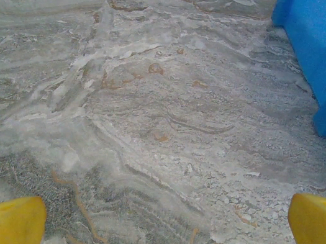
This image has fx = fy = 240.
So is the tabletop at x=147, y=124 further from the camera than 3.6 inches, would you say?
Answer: Yes.
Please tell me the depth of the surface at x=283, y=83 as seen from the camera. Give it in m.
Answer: About 0.208 meters.
